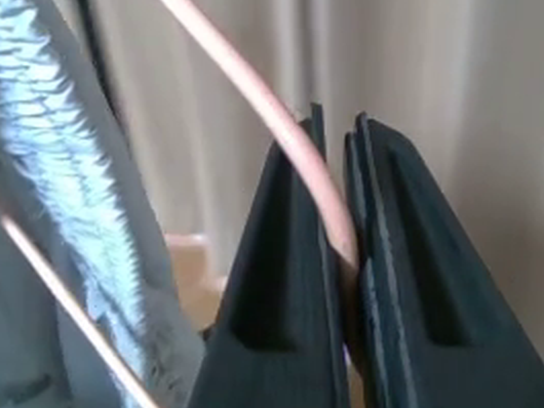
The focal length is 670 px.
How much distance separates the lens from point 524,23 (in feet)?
2.07

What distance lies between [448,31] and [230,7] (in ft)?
1.06

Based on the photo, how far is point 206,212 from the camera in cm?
118.0

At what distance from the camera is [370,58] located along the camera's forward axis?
2.527 feet

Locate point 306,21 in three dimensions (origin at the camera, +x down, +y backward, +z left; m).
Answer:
(-0.203, -0.731, -0.040)

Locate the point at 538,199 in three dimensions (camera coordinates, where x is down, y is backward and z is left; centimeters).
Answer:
(-0.5, -76.1, -30.8)

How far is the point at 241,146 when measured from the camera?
3.466 ft

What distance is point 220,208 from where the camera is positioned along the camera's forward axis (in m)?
1.16

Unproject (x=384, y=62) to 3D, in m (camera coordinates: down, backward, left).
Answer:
(-0.166, -0.770, -0.133)

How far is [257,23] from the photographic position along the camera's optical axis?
81.3cm

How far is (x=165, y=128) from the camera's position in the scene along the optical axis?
3.469 ft

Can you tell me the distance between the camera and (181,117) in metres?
1.02

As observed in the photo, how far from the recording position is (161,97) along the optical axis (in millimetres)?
1008
